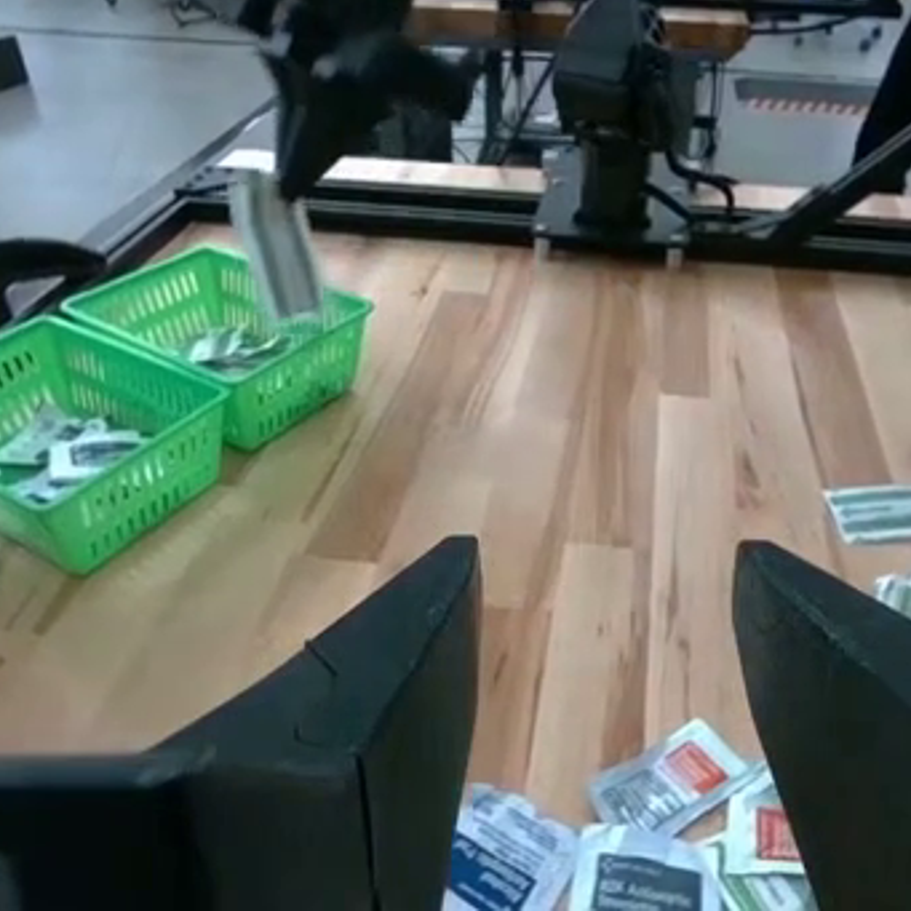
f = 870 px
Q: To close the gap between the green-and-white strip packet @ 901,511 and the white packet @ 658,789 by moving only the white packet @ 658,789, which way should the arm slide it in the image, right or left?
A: Right
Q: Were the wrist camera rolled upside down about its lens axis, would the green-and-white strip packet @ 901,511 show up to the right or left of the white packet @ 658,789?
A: Left
